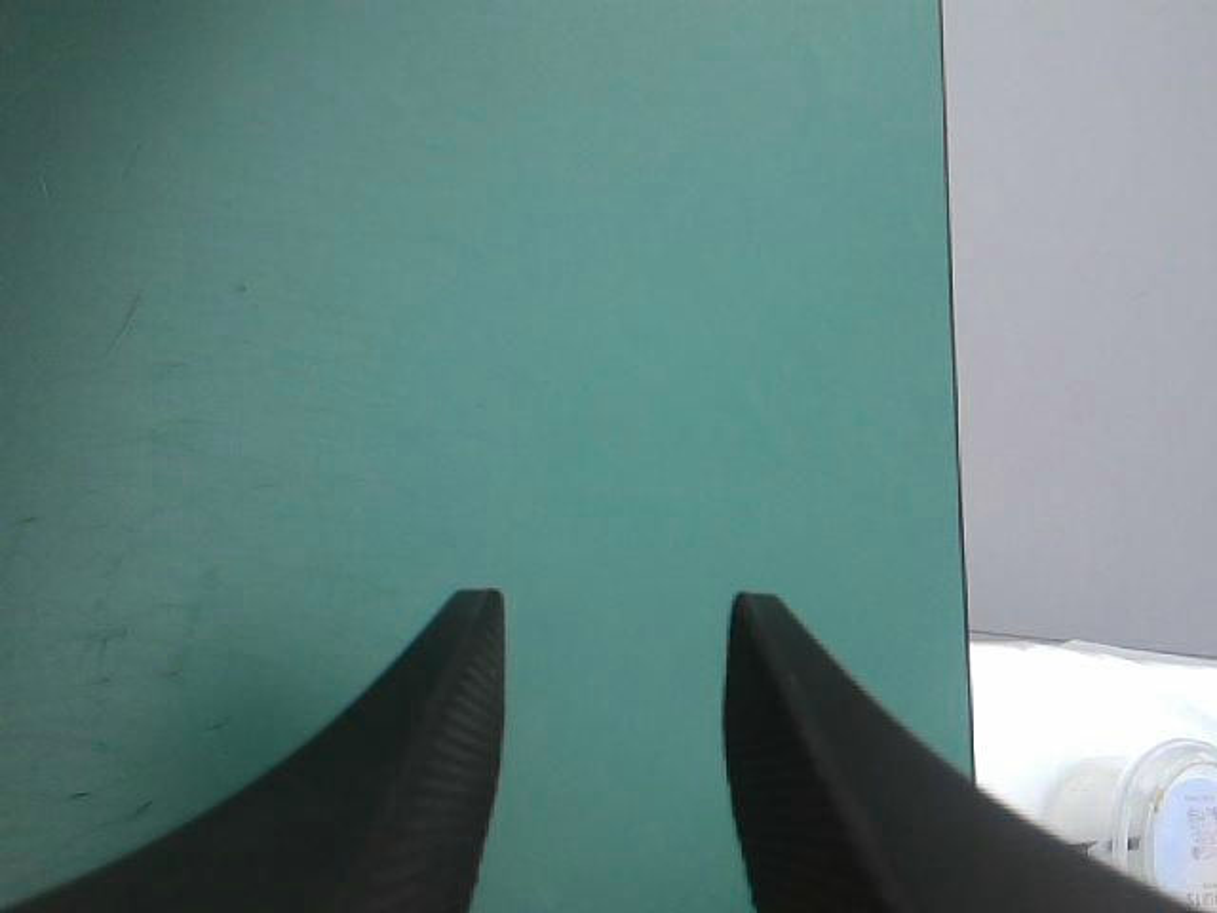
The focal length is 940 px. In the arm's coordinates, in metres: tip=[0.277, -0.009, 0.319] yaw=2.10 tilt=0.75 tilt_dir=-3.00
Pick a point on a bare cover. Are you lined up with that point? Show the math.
Bare cover: pixel (478, 286)
Where the gripper would land if lowered straight down: (379, 699)
Offset right in the picture ≈ 0.024 m
Offset up in the picture ≈ 0.166 m
Picture right, in the arm's axes = (cos(yaw), sin(yaw)) = (cos(2.10), sin(2.10)) = (-0.505, 0.863)
Picture up, in the arm's axes = (-sin(yaw), cos(yaw)) = (-0.863, -0.505)
Move = offset right × picture right + offset up × picture up = 0.024 × (-0.505, 0.863) + 0.166 × (-0.863, -0.505) = (-0.155, -0.063) m
Goal = tip + move = (0.277, -0.009) + (-0.155, -0.063) = (0.122, -0.072) m
Length of the move = √((-0.155)² + (-0.063)²) = 0.167 m
Lined up (within 0.02 m)? 0.167 ≥ 0.02, so no
